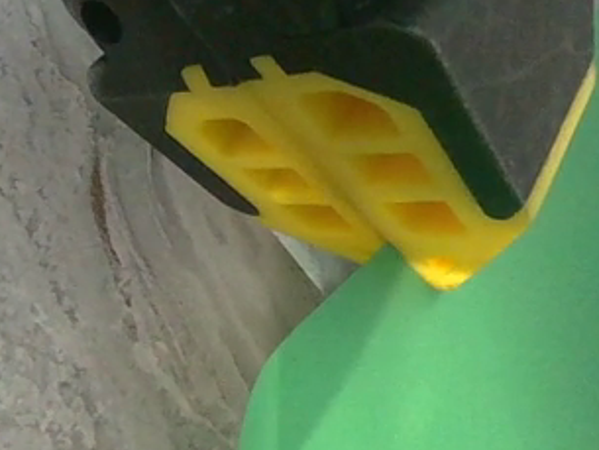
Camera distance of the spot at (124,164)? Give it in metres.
0.156 metres

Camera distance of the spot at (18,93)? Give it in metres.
0.154 metres

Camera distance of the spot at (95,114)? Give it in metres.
0.158 metres

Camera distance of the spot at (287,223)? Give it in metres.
0.128 metres

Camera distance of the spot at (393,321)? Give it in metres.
0.134 metres

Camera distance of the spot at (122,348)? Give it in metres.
0.138 metres

